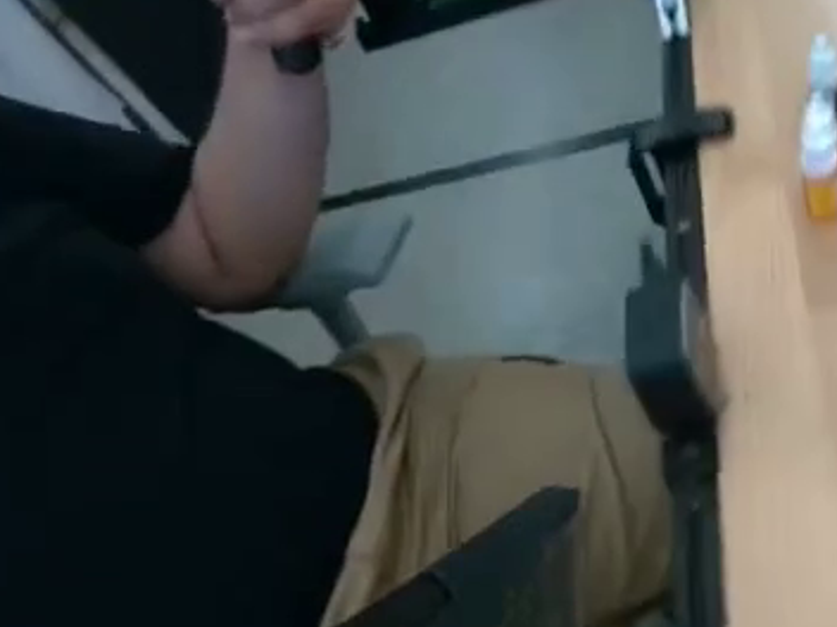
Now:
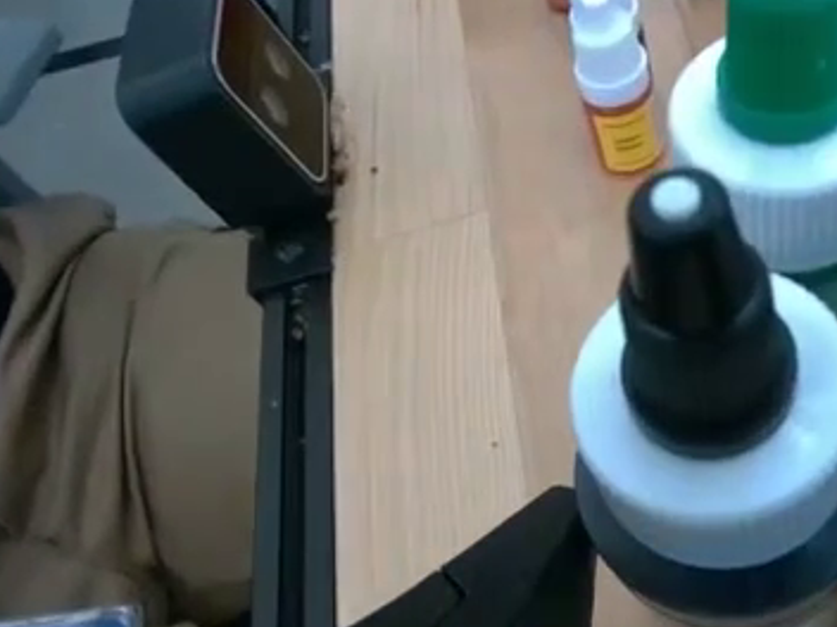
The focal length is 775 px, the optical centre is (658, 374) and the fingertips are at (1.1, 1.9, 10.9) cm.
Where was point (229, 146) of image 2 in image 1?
[679, 392]
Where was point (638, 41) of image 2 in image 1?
out of view
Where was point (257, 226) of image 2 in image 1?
[668, 433]
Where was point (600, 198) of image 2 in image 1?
out of view
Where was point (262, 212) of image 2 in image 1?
[679, 428]
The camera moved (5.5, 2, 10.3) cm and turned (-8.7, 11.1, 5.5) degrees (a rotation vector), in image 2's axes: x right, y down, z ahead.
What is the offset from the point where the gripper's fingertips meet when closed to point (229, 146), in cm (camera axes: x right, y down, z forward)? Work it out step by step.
Same point in image 1: (679, 392)
Lens distortion: small
Without the rotation = (679, 392) rotated by (8.7, -11.1, -5.5) degrees = (523, 278)
Parallax in x = 523 - 229 = 294 px
Pixels from centre = 523 - 658 = -135 px
Depth = (focal length * move right - pixels from centre * move ahead) / parallax = (775 * 5.5 - (-135) * 10.3) / 294 = (4262.5 - (-1390.5)) / 294 = 5653 / 294 = 19.2 cm
Right of the camera = (x - centre x) * depth / focal length = (229 - 658) * 19.2 / 775 = -10.6 cm
Down from the camera = (y - centre y) * depth / focal length = (146 - 374) * 19.2 / 775 = -5.6 cm
Offset = (right, down, depth) - fingertips = (-10.6, -5.6, 19.2) - (1.1, 1.9, 10.9) = (-11.7, -7.5, 8.3) cm
If I closed now, would that point be between the fingertips? no
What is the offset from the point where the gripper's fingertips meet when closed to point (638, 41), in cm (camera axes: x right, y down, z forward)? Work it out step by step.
Same point in image 1: out of view, so can't triangulate
Estimated depth ~ 18.6 cm
Right of the camera = (x - centre x) * depth / focal length = (638 - 658) * 18.6 / 775 = -0.5 cm
Down from the camera = (y - centre y) * depth / focal length = (41 - 374) * 18.6 / 775 = -8.0 cm
Offset = (right, down, depth) - fingertips = (-0.5, -8.0, 18.6) - (1.1, 1.9, 10.9) = (-1.6, -9.9, 7.7) cm
If I closed now, would that point be between the fingertips? no
